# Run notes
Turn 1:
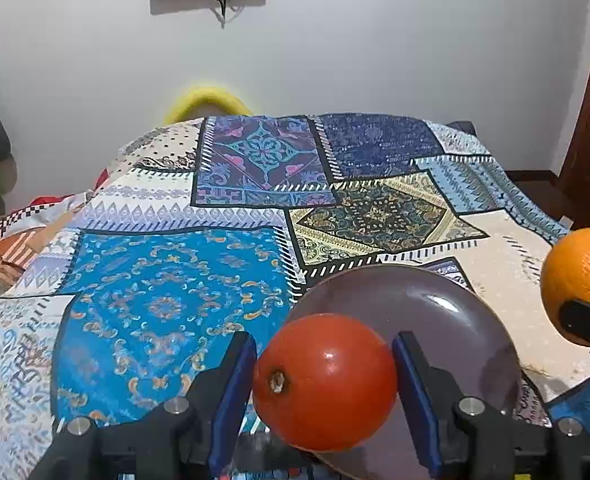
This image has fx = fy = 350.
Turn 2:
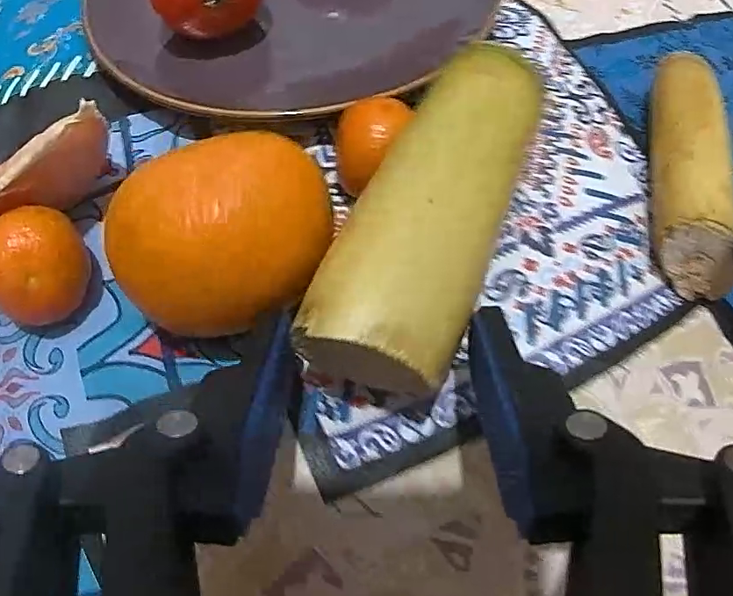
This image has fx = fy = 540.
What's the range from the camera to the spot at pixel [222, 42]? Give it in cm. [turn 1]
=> 110.0
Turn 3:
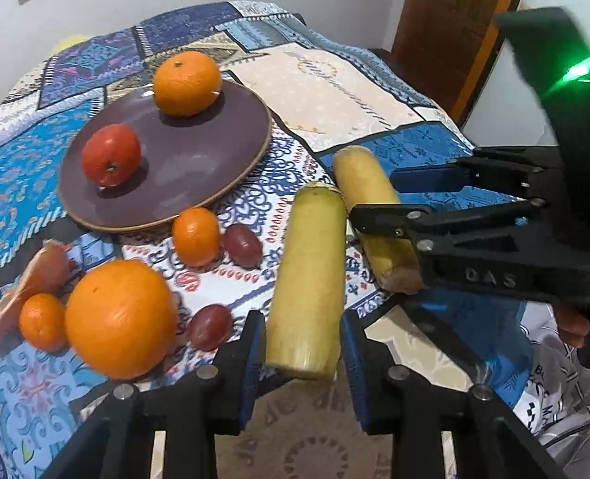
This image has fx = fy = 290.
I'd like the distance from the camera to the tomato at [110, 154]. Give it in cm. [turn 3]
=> 16.7
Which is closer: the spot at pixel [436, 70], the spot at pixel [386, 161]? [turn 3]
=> spot at pixel [386, 161]
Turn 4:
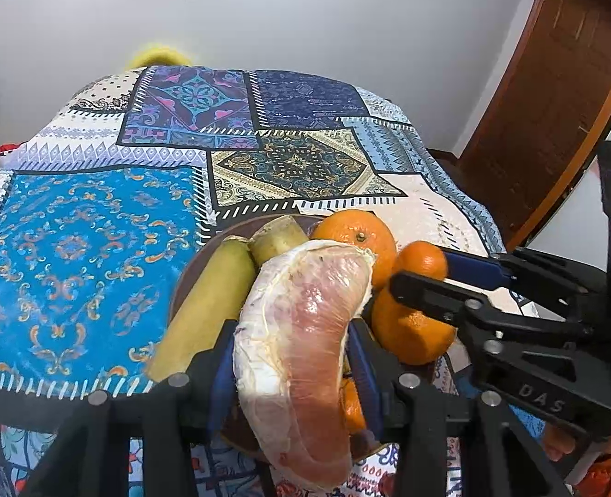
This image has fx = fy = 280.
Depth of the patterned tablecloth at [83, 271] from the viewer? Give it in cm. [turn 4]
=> 17.1
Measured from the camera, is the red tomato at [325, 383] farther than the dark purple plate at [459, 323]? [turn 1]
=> nope
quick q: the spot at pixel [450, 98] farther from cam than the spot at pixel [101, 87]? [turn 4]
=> yep
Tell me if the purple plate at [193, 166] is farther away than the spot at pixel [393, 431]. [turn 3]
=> yep
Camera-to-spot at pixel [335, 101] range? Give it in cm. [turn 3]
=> 29.1
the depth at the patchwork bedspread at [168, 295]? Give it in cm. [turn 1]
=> 31.1
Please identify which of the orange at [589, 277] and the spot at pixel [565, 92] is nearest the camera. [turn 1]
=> orange at [589, 277]
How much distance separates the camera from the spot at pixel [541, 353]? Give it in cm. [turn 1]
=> 25.5
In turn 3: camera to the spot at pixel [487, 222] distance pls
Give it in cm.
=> 10.3
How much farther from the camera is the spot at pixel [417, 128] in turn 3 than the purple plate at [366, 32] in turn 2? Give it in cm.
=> 6.9
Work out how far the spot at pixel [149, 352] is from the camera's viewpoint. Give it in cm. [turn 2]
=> 14.9
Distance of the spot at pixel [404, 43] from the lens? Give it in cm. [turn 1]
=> 122.1
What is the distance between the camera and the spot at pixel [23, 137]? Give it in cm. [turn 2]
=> 17.8
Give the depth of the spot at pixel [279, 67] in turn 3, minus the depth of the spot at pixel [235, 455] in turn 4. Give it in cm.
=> 18.9
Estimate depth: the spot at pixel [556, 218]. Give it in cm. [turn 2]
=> 17.9
